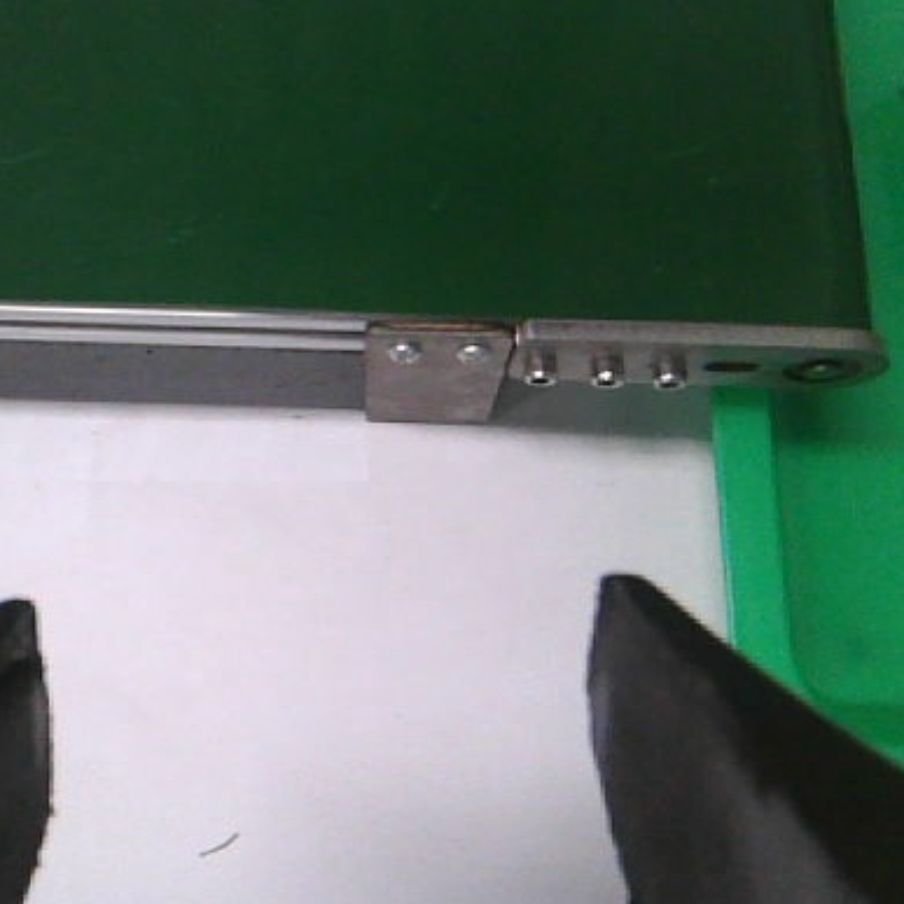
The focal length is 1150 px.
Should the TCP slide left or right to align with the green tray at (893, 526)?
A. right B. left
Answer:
A
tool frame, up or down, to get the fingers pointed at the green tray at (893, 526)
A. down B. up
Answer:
A
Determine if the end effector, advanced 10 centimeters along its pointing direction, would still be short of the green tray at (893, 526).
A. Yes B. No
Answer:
A
